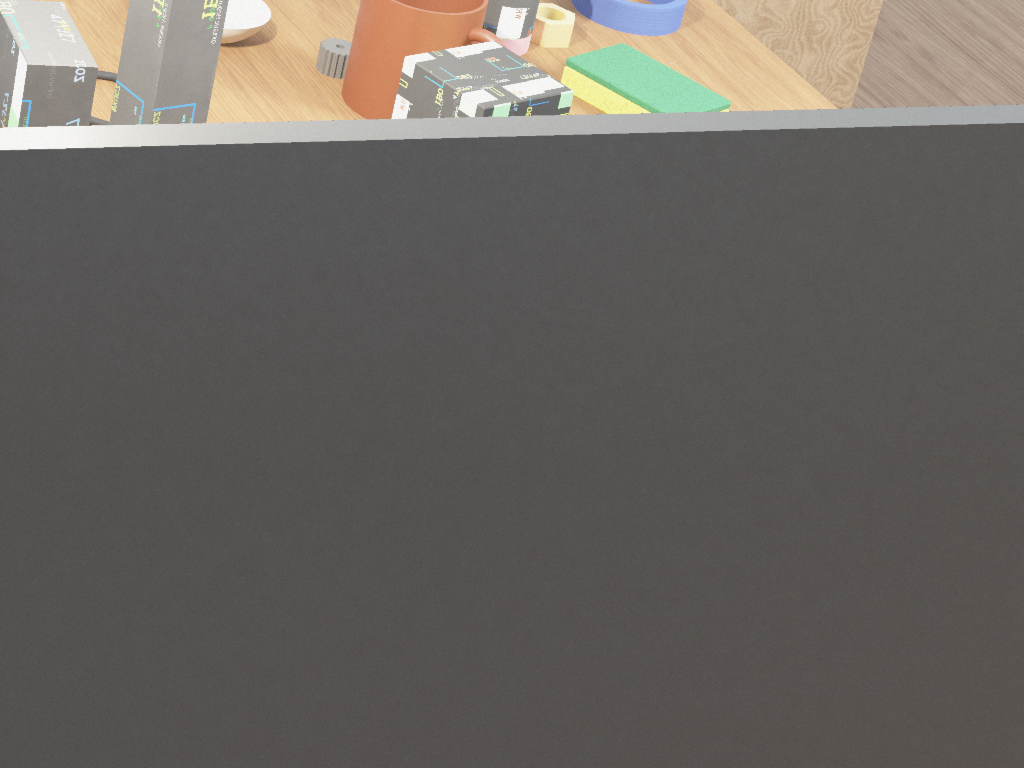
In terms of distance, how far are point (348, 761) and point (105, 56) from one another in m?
0.749

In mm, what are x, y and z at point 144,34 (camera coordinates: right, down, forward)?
(-228, -217, 1813)

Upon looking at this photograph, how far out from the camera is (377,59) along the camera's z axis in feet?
6.872

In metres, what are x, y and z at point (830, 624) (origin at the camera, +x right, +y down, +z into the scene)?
(0.181, 0.137, 1.661)

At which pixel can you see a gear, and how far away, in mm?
(333,57), 2159 mm

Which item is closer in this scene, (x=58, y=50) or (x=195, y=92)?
(x=58, y=50)

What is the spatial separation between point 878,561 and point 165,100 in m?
0.535

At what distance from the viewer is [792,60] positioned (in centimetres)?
374.4

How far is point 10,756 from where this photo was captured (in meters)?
1.427

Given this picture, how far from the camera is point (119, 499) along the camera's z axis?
1.372m

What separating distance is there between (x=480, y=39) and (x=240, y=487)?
0.757 metres

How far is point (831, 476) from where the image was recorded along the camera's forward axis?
1594 millimetres

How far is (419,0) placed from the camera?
2.156 meters

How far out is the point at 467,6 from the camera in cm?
214.1

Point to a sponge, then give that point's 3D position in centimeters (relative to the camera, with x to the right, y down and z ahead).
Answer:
(635,84), at (9.4, -22.7, 221.2)

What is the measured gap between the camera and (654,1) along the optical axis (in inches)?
95.73

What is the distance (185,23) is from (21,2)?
114mm

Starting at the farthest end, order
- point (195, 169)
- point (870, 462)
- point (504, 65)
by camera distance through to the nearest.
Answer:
point (504, 65) → point (870, 462) → point (195, 169)

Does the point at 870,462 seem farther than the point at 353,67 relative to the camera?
No
